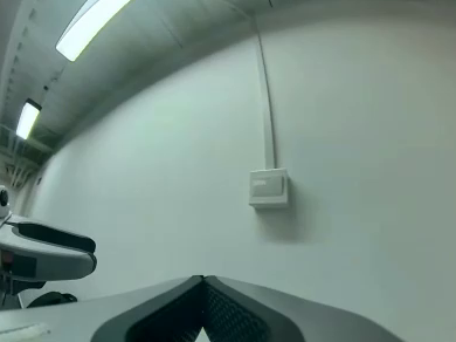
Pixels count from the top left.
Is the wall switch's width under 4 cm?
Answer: Nope.
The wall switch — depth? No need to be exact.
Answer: Roughly 37 cm.
